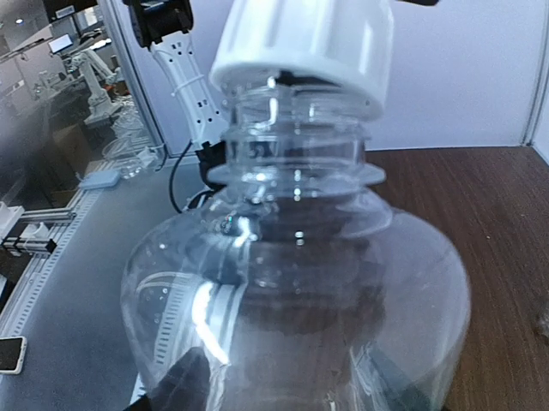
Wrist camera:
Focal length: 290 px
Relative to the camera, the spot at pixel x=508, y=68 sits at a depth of 0.49 meters.
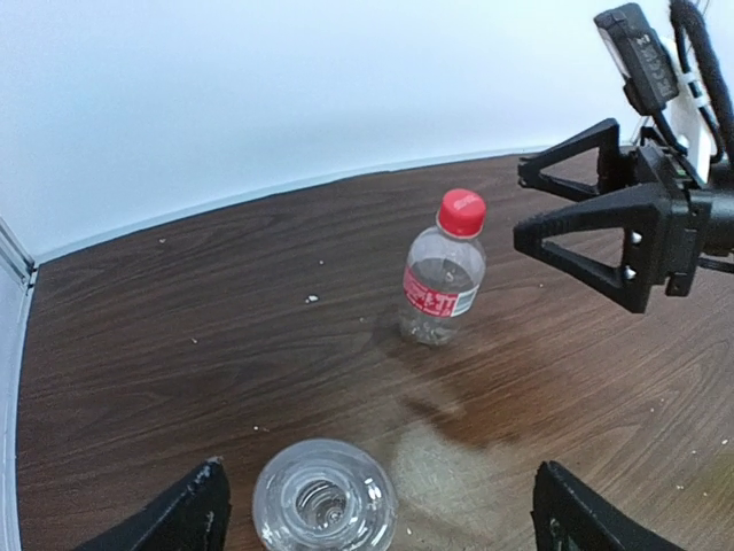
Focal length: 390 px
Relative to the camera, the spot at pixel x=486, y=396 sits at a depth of 0.33 meters.
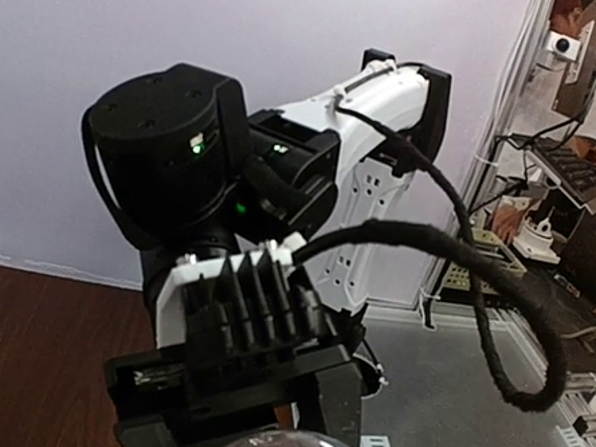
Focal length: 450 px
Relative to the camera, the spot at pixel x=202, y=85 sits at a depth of 0.19 meters.
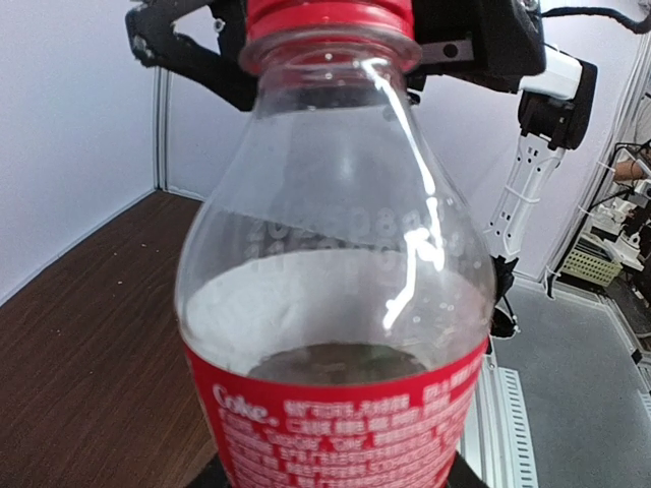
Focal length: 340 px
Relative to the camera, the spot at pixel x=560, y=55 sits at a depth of 0.28 meters.
